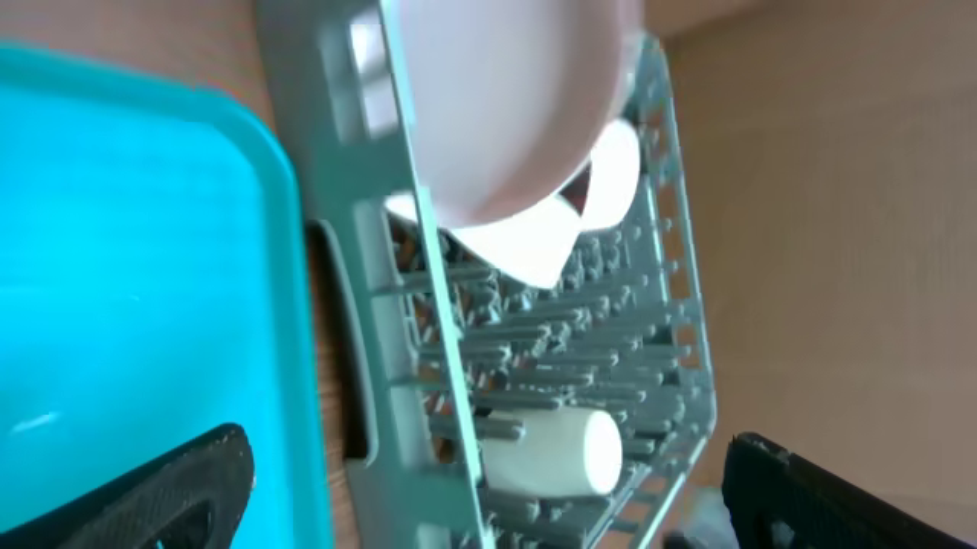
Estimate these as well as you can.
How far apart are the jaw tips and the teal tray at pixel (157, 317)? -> about 21.9 centimetres
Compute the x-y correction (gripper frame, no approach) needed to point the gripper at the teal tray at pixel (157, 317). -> 16.3 centimetres to the left, 5.3 centimetres down
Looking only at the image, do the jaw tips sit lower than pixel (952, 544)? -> no
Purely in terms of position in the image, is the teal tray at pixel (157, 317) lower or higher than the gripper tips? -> higher
